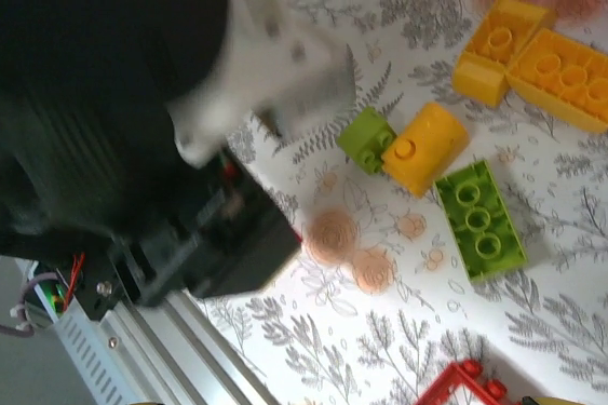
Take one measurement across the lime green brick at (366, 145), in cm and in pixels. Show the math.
Physical size ~ 3.0 cm
Opposite edges: (353, 159), (388, 124)
Size in the image = sqrt((388 - 353)**2 + (159 - 124)**2) = 49 px
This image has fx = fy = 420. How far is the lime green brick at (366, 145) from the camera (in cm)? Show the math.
Distance = focal length * physical size / size in the image = 420 * 3.0 / 49 = 25.7 cm
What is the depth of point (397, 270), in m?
0.270
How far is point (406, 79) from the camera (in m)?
0.293
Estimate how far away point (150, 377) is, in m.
0.350
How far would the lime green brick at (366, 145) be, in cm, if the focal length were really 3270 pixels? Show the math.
Distance = focal length * physical size / size in the image = 3270 * 3.0 / 49 = 200.2 cm
